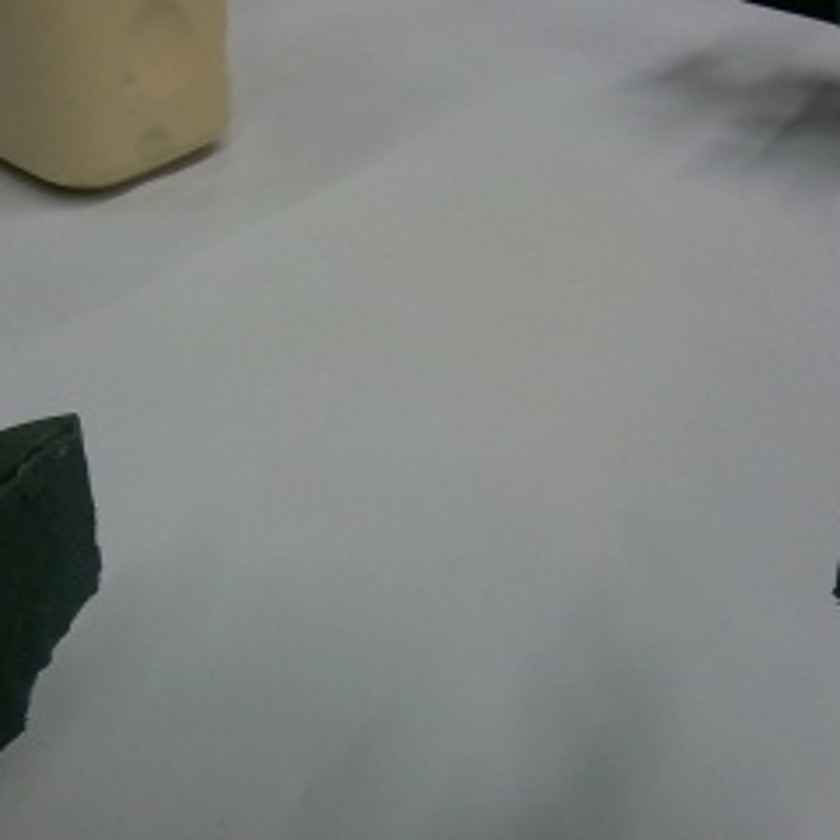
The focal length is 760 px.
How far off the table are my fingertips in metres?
The tips are 0.061 m up.
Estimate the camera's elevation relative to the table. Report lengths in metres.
The camera is at 0.140 m.
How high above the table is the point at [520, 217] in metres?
It's 0.000 m up.
